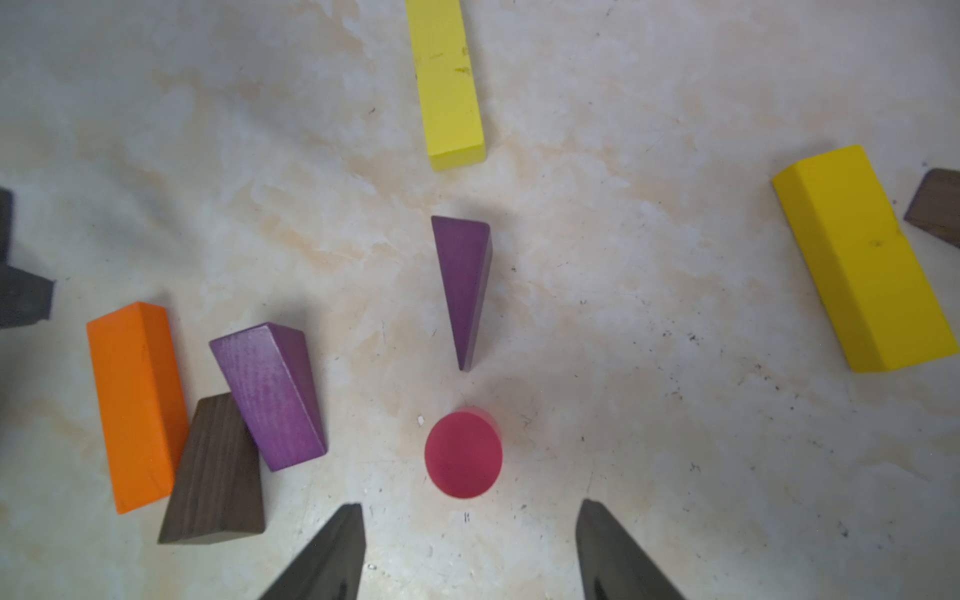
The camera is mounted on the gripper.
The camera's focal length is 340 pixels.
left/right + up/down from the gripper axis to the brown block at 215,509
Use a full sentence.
It's 114 millimetres left and 47 millimetres down in the gripper's frame.
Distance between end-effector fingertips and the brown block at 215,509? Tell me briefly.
Looks like 128 millimetres.
